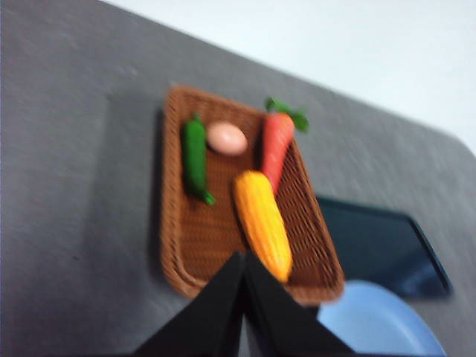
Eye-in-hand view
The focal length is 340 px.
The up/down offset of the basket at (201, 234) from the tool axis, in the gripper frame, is 12.4 cm down.
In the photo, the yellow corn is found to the right of the gripper.
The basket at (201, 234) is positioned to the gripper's left.
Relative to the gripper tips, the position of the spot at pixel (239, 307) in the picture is lower.
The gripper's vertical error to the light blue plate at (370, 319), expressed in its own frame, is 24.1 cm down.
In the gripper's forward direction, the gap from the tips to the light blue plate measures 23.0 cm.
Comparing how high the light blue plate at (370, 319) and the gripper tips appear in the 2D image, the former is lower.
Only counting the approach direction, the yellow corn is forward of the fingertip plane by 24.5 cm.
